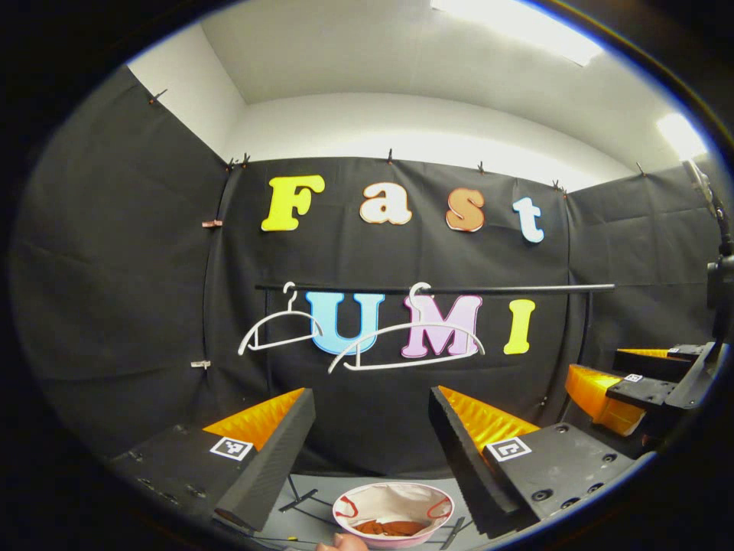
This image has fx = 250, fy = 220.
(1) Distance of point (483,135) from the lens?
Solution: Seen from the camera, point (483,135) lies at a depth of 126.9 centimeters.
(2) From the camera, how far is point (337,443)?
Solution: The distance from the camera to point (337,443) is 91.0 centimeters.
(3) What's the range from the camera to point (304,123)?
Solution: In camera coordinates, point (304,123) has a depth of 137.7 centimeters.
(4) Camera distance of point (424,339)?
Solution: The depth of point (424,339) is 93.4 centimeters.
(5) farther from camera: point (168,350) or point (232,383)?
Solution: Of point (168,350) and point (232,383), the one with the larger depth is point (232,383).
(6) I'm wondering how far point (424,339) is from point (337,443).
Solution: The straight-line distance between point (337,443) and point (424,339) is 73.0 centimeters.
